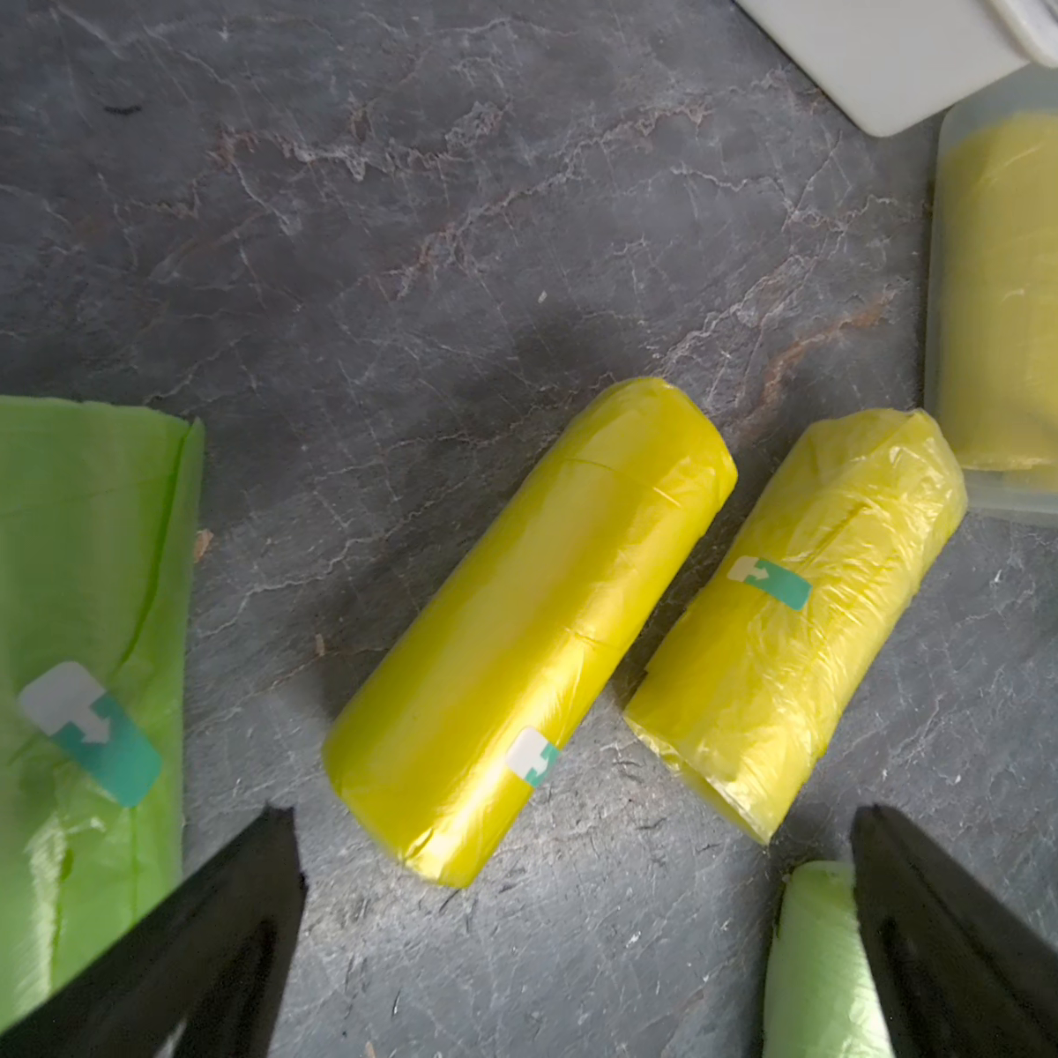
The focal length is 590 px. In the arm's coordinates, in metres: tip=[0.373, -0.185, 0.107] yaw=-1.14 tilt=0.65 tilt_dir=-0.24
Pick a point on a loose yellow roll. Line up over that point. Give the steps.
Loose yellow roll: at (520, 632)
Going straight down, the gripper lands at: (484, 754)
Gap right in the picture: about 0.012 m
Gap up in the picture: about 0.025 m
Picture right, in the arm's axes = (cos(yaw), sin(yaw)) = (cos(-1.14), sin(-1.14)) = (0.418, -0.909)
Picture up, in the arm's axes = (-sin(yaw), cos(yaw)) = (0.909, 0.418)
Move = gap right * picture right + gap up * picture up = 0.012 * (0.418, -0.909) + 0.025 * (0.909, 0.418) = (0.028, 0.000) m
Target = tip + move = (0.373, -0.185) + (0.028, 0.000) = (0.401, -0.185) m
Distance to move = sqrt(0.028^2 + 0.000^2) = 0.028 m
Already lined up (within 0.02 m)? 0.028 >= 0.02, so no
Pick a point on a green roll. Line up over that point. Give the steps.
Green roll: at (17, 641)
Going straight down, the gripper lands at: (484, 754)
Gap right in the picture: about -0.084 m
Gap up in the picture: about 0.030 m
Picture right, in the arm's axes = (cos(yaw), sin(yaw)) = (cos(-1.14), sin(-1.14)) = (0.418, -0.909)
Picture up, in the arm's axes = (-sin(yaw), cos(yaw)) = (0.909, 0.418)
Move = gap right * picture right + gap up * picture up = -0.084 * (0.418, -0.909) + 0.030 * (0.909, 0.418) = (-0.008, 0.089) m
Target = tip + move = (0.373, -0.185) + (-0.008, 0.089) = (0.365, -0.096) m
Distance to move = sqrt((-0.008)^2 + 0.089^2) = 0.089 m
Already lined up (within 0.02 m)? 0.089 >= 0.02, so no
